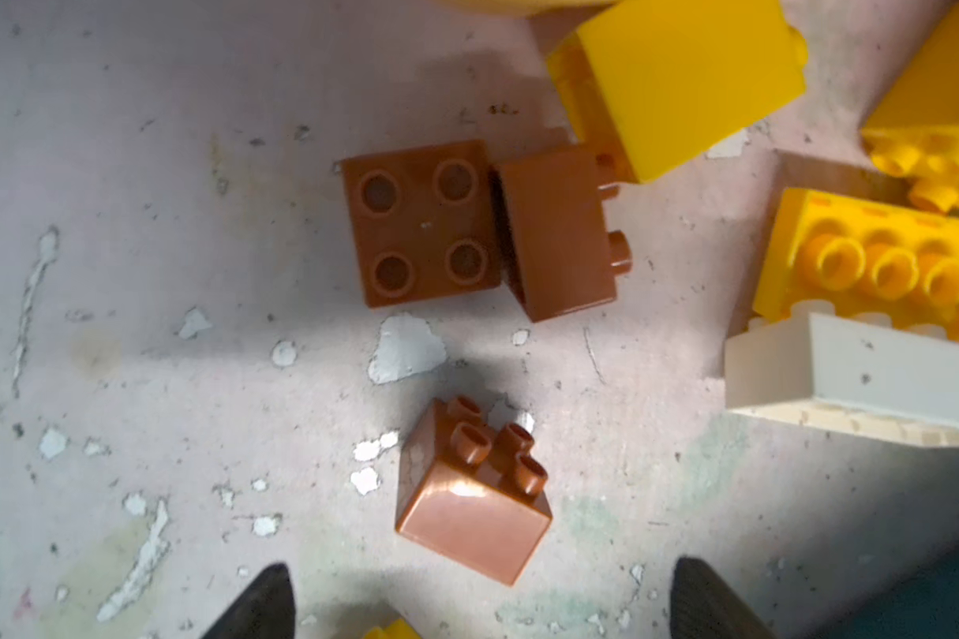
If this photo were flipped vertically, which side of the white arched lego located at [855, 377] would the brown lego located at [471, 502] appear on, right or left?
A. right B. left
B. left
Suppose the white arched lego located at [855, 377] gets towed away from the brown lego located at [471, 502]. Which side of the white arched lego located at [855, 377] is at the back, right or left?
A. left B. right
A. left
